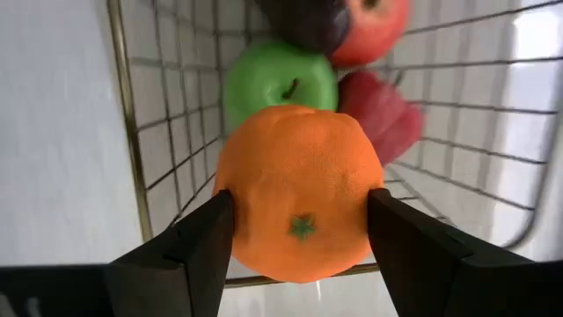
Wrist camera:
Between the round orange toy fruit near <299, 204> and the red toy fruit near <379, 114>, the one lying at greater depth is the red toy fruit.
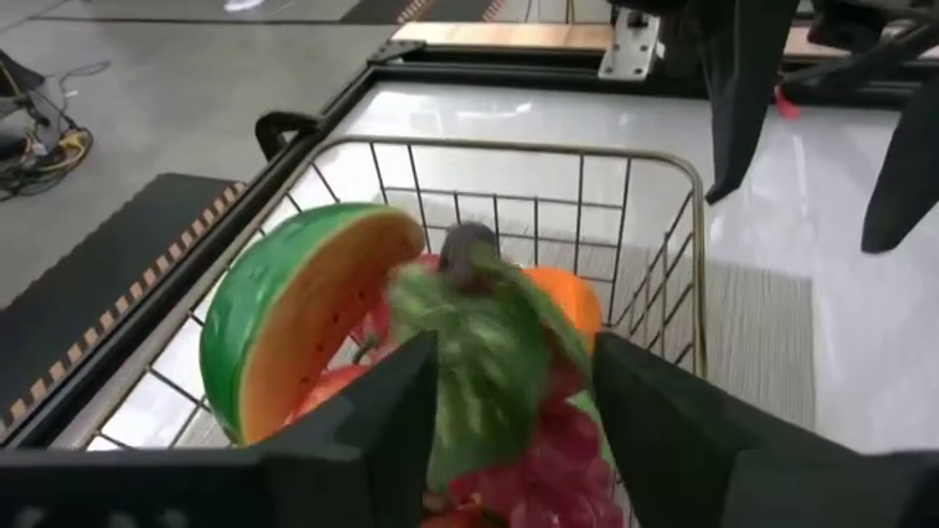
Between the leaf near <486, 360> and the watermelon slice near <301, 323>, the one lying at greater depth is the watermelon slice.
